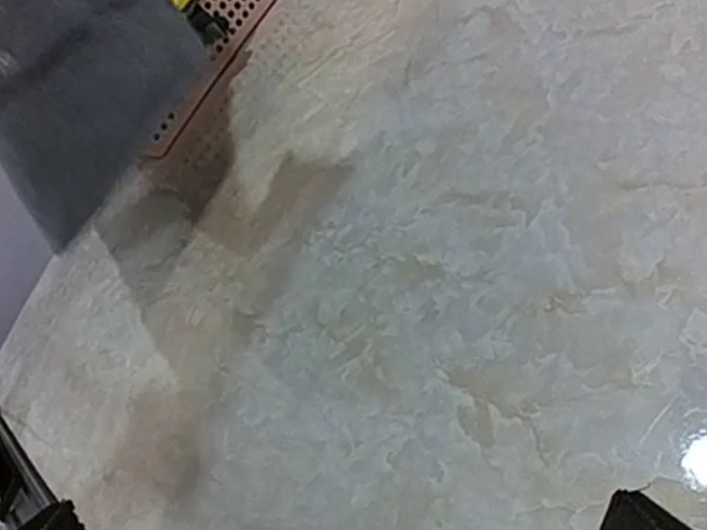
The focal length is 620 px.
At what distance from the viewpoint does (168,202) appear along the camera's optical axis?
612 millimetres

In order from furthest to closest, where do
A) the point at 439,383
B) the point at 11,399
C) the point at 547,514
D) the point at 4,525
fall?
the point at 11,399
the point at 4,525
the point at 439,383
the point at 547,514

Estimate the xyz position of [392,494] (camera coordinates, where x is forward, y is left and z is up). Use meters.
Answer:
(0.294, -0.020, -0.115)

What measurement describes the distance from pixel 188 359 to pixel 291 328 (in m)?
0.102

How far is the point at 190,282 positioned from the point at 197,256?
1.02 inches

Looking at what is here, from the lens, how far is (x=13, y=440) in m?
0.565

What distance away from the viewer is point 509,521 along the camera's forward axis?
9.91 inches

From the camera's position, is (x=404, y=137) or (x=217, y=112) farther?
(x=217, y=112)

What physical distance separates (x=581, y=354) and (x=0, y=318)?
0.764 metres

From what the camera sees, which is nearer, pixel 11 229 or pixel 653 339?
pixel 653 339

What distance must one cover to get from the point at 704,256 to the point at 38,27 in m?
0.374

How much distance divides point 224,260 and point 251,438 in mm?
170

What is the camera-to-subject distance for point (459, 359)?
31.4 cm

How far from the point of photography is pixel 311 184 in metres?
0.474

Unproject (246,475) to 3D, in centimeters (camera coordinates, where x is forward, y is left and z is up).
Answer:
(35.7, 6.5, -12.8)

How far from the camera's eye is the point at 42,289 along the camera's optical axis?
719 millimetres

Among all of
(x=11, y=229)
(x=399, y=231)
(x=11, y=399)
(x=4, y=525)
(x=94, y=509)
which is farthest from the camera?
(x=11, y=229)

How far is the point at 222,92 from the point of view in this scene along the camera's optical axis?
678 millimetres

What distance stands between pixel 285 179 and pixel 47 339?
354 mm

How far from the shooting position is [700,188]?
0.273m

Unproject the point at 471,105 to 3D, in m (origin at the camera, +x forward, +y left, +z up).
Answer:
(0.408, -0.081, 0.109)

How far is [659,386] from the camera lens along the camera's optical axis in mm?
242
